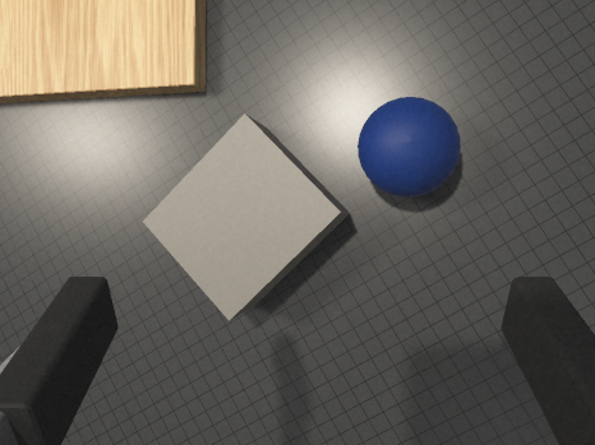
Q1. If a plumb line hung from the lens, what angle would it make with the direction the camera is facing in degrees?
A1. 12

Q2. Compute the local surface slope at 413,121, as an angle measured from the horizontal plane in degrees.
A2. 21

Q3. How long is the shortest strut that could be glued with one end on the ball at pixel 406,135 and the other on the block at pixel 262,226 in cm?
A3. 1.8

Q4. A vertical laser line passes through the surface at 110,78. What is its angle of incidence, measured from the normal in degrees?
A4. 0

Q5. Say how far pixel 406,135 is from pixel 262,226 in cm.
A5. 7.1

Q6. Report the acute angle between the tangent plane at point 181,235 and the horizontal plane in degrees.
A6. 0

